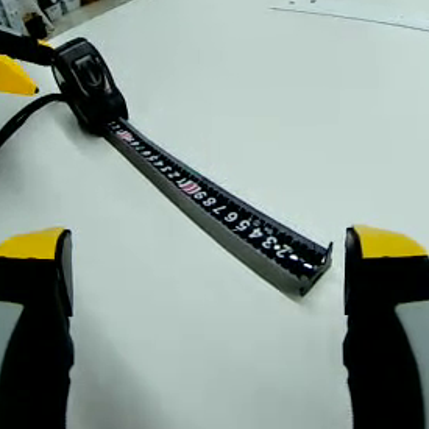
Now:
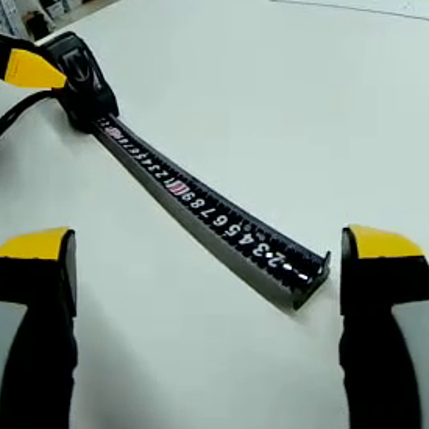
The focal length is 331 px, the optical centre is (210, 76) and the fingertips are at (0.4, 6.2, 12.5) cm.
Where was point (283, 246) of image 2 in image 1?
[289, 239]
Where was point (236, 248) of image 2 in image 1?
[246, 241]
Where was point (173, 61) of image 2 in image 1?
[180, 67]
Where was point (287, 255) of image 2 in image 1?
[294, 246]
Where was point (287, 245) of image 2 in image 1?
[294, 238]
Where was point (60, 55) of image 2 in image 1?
[72, 60]
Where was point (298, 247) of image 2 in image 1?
[303, 239]
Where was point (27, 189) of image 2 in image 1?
[37, 189]
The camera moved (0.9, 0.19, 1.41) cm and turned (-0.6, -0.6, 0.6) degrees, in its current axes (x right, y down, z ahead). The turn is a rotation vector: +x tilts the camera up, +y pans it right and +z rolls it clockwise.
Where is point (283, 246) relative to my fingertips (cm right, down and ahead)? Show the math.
In image 1: (289, 239)
Lens distortion: too large to triangulate
Estimated depth ≈ 13.6 cm
Right of the camera ≈ 3.3 cm
Down from the camera ≈ 7.9 cm
From the fingertips = (right, down, depth) - fingertips = (3.3, 7.9, 13.6) - (0.4, 6.2, 12.5) = (2.9, 1.7, 1.1) cm
Between the fingers? maybe
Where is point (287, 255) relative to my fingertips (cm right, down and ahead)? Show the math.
In image 1: (294, 246)
Lens distortion: noticeable, but triangulation still works here
Corrected for the turn = (294, 246) rotated by (0.6, 0.6, -0.6) degrees = (299, 241)
Disparity in y = 241 - 255 = -14 px
Pixels from centre = 241 - 76 = 165 px
Depth = (focal length · move down - pixels from centre · move ahead) / disparity = (331 · 0.19 - 165 · 1.41) / (-14) = (62.89 - 232.65) / (-14) = -169.76 / (-14) = 12.1 cm
Right of the camera ≈ 3.2 cm
Down from the camera ≈ 7.5 cm
From the fingertips = (right, down, depth) - fingertips = (3.2, 7.5, 12.1) - (0.4, 6.2, 12.5) = (2.8, 1.3, -0.4) cm
Between the fingers? maybe
